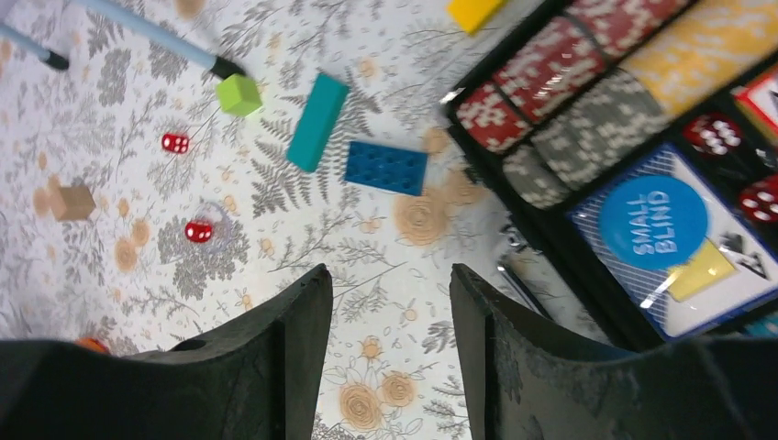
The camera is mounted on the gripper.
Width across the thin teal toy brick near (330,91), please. About 27 millimeters.
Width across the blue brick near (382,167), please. About 29 millimeters.
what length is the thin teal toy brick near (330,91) About 74 millimeters.
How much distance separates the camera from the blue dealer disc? About 206 millimeters.
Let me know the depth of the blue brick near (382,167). About 297 millimeters.
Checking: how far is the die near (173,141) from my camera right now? About 382 millimeters.
